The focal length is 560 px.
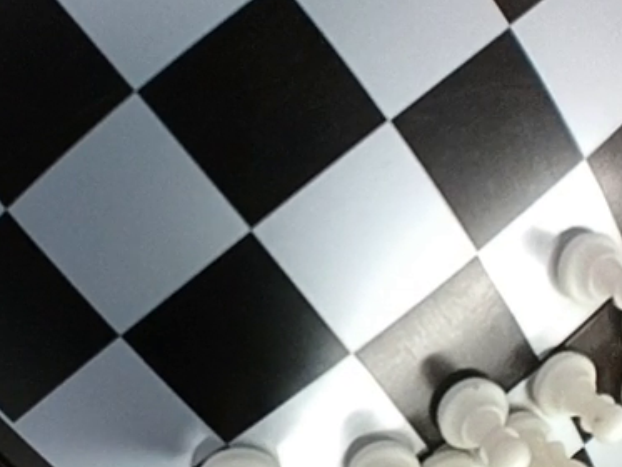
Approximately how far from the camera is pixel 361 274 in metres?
0.105

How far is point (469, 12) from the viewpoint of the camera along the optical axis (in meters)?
0.098

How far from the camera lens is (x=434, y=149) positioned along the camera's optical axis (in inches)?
4.03

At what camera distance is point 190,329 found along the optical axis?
0.101m

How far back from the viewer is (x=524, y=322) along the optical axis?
4.49 inches

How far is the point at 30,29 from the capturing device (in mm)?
85

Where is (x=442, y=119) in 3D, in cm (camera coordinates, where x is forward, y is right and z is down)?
(10.1, 2.5, -2.1)

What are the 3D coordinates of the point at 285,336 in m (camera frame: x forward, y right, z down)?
(0.105, -0.005, 0.019)

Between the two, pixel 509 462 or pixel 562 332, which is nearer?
pixel 509 462

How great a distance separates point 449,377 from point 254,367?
1.63 inches

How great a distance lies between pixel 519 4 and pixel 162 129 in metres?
0.072

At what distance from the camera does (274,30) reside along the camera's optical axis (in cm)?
9.3

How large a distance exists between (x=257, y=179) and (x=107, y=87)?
0.031 meters

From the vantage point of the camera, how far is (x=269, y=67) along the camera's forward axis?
9.4 cm

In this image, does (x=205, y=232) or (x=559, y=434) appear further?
(x=559, y=434)

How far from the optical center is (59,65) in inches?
3.42

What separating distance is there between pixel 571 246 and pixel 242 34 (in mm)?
77

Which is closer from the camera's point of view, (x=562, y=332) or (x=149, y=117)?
(x=149, y=117)

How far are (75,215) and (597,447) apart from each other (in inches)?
5.35

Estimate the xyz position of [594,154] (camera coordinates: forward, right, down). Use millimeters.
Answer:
(109, 60, -17)
